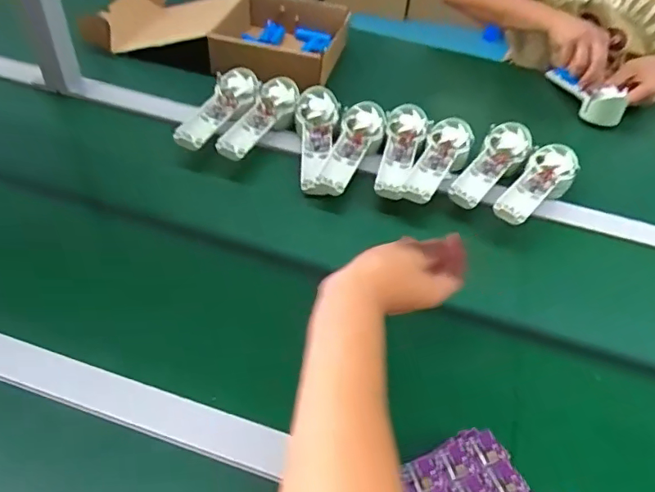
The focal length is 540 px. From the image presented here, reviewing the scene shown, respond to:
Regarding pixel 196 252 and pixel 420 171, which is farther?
pixel 420 171

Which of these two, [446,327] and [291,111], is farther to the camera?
[291,111]

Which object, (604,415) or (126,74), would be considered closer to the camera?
(604,415)

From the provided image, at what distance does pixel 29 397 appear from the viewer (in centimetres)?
49.2

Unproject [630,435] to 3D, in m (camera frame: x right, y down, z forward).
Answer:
(0.315, 0.196, 0.557)

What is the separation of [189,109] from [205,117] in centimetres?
4.6

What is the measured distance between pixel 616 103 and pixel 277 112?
543 millimetres

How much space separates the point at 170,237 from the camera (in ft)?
2.17

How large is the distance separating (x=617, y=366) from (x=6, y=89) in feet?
2.93

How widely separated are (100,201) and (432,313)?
43.5 centimetres

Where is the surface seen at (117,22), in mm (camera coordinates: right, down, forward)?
(-394, -418, 1003)

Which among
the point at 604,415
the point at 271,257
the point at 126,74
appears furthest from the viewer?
the point at 126,74

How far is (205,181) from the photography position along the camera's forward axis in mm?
713

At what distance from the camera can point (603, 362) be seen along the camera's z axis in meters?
0.56

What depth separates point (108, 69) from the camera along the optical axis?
2.899 ft

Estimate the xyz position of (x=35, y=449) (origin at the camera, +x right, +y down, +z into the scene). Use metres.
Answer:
(-0.247, 0.172, 0.453)

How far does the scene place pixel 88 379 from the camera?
1.684ft

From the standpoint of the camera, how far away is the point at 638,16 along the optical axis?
0.95 metres

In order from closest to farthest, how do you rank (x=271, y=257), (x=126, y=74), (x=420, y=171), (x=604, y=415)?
(x=604, y=415)
(x=271, y=257)
(x=420, y=171)
(x=126, y=74)

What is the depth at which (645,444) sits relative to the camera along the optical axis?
0.56 meters

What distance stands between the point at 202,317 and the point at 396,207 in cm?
28.7

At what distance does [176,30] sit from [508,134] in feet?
2.32

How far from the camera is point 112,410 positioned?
494mm
